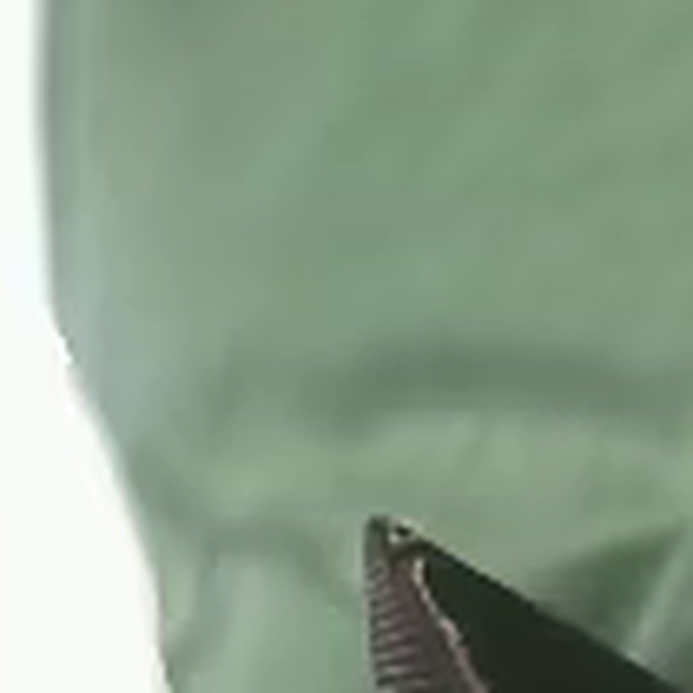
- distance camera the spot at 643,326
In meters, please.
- 0.331 m
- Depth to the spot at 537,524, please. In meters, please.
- 0.355 m
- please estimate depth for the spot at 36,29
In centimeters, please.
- 21.1 cm
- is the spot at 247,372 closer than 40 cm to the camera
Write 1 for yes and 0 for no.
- 1
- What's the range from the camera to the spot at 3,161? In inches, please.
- 8.7 in
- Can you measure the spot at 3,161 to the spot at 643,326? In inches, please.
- 6.1 in
